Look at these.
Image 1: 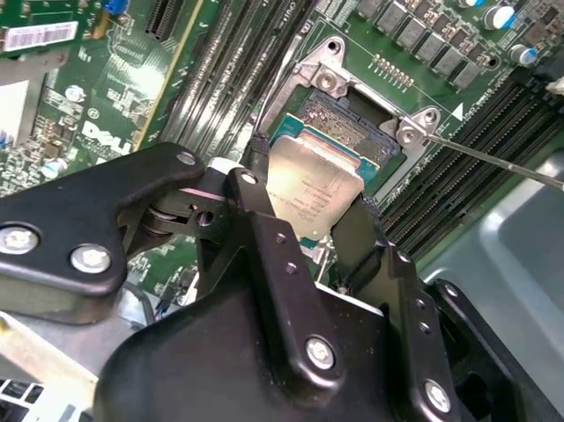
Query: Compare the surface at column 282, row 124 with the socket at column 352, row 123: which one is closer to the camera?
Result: The surface at column 282, row 124.
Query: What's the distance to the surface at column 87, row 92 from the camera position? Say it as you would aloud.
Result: Seven inches.
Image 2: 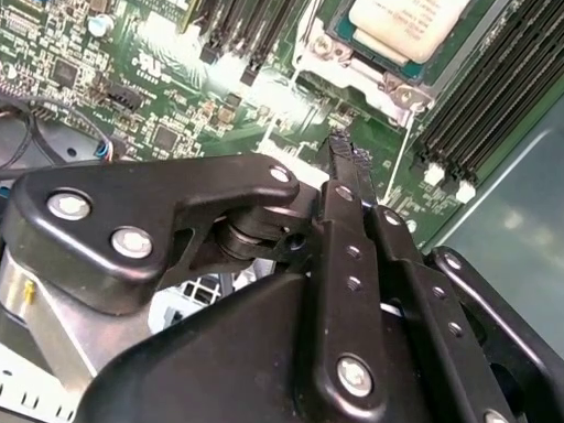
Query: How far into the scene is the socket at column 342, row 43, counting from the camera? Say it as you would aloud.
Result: Eight inches.
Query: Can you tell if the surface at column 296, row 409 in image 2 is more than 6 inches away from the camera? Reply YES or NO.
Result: NO.
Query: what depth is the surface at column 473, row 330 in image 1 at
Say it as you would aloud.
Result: Four inches.
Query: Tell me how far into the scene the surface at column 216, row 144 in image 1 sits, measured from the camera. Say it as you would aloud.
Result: Seven inches.
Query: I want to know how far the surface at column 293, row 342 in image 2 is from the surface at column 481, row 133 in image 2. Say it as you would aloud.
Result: Seven inches.
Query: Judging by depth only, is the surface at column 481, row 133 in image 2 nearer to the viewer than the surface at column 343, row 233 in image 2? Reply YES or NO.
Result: NO.
